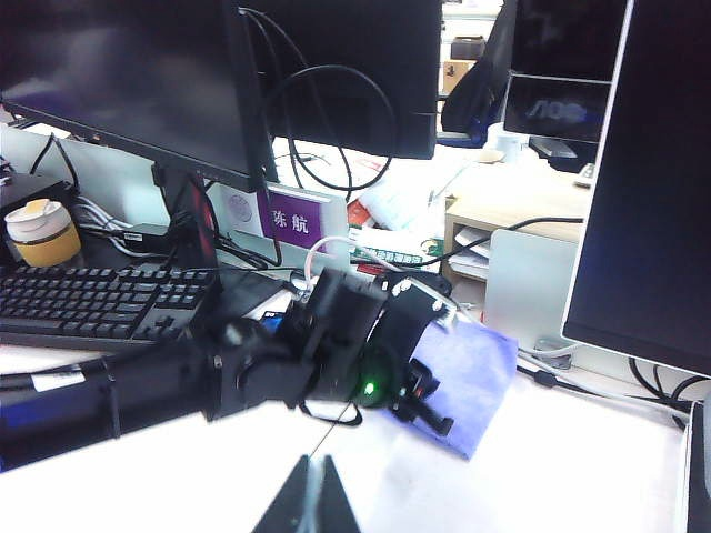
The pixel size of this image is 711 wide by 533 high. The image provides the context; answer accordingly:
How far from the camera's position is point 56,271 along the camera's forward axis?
2.437 feet

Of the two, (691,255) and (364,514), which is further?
(364,514)

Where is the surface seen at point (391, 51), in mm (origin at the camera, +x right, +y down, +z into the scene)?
(38, -274, 651)

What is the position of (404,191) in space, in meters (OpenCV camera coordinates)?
(0.065, -0.110, 0.759)

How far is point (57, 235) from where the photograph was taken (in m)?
0.76

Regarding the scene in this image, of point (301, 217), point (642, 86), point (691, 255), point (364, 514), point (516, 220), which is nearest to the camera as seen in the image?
point (642, 86)

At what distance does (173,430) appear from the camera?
0.55 m

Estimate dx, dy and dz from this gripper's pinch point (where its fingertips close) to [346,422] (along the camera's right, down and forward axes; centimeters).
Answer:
(-0.8, 13.3, 44.8)

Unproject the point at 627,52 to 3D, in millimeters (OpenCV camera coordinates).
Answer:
(153, -122, 293)

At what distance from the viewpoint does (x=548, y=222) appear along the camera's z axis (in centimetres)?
62.9

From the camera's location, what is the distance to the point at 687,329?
1.152ft

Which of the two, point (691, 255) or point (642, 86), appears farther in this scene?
point (691, 255)

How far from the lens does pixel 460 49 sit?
3666 mm

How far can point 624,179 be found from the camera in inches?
12.78

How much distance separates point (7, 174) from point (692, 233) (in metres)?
1.00

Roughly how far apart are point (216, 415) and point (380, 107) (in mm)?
480

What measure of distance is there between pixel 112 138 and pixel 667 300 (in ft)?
1.95

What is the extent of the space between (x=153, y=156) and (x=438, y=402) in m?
0.41

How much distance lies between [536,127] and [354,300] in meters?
0.41

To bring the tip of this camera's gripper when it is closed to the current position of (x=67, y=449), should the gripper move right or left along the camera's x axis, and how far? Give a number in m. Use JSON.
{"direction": "left", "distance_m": 0.175}

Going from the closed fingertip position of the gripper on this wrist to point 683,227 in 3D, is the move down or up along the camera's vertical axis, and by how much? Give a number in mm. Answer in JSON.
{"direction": "up", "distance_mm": 61}

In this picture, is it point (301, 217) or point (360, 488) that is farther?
point (301, 217)

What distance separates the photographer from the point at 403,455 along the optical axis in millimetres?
512

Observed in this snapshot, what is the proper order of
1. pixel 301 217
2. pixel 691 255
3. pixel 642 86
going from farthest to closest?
pixel 301 217, pixel 691 255, pixel 642 86

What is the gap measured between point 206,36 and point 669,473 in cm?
57.8

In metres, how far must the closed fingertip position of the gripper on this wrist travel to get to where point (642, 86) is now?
0.30

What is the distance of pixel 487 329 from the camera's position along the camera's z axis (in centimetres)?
59.9
